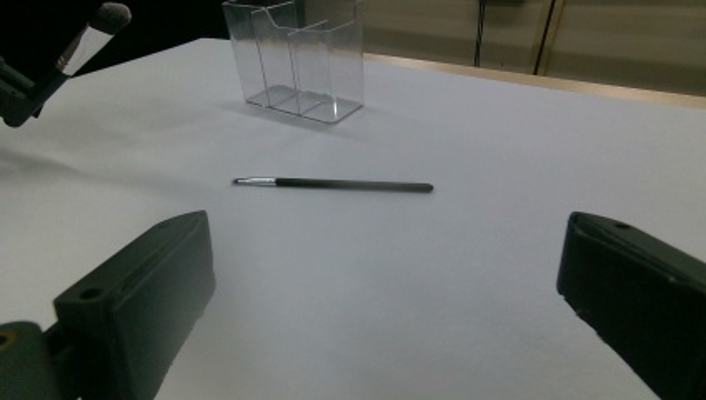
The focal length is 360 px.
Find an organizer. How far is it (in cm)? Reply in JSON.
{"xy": [295, 37], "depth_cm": 31.3}
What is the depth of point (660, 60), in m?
1.191
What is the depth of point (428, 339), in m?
0.168
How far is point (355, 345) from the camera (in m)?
0.167
